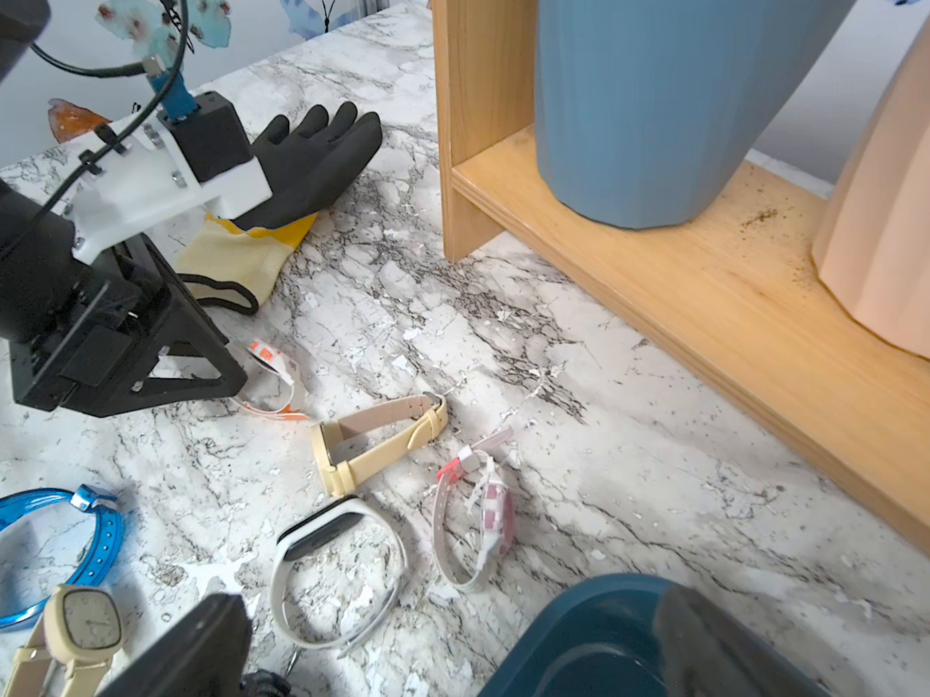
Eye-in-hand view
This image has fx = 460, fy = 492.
Could you tell me how far to the left or right the beige watch at (x=77, y=631) is from the fingers?

15.8 centimetres to the left

How far forward along the gripper's axis does the white-strapped watch at (x=344, y=513) sit relative to the gripper's fingertips?

11.7 centimetres

The white-strapped watch at (x=344, y=513): left or right of the hand?

left

In the wrist image, what vertical offset does the beige watch at (x=77, y=631) have from the end effector's pointing axis?

10.3 centimetres down

